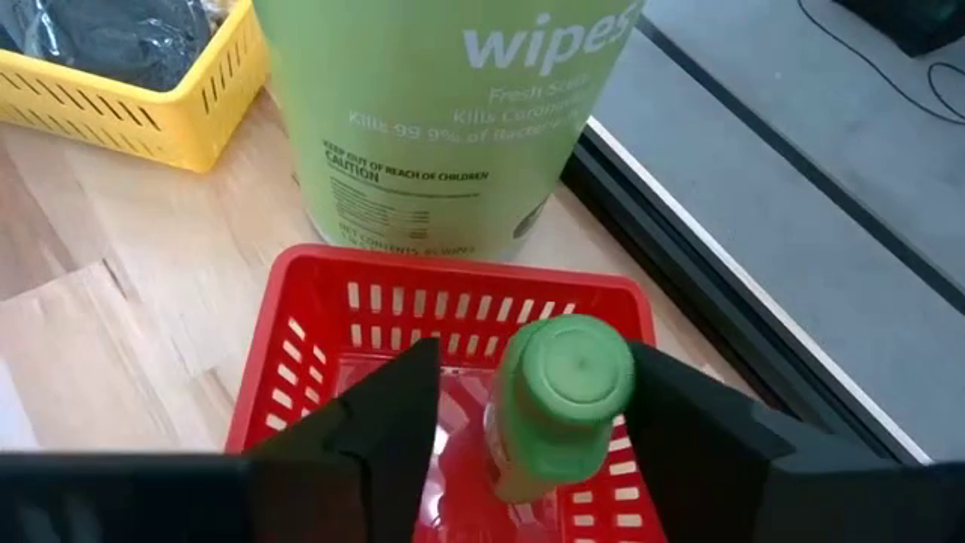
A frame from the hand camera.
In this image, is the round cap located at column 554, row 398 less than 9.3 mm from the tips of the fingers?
no
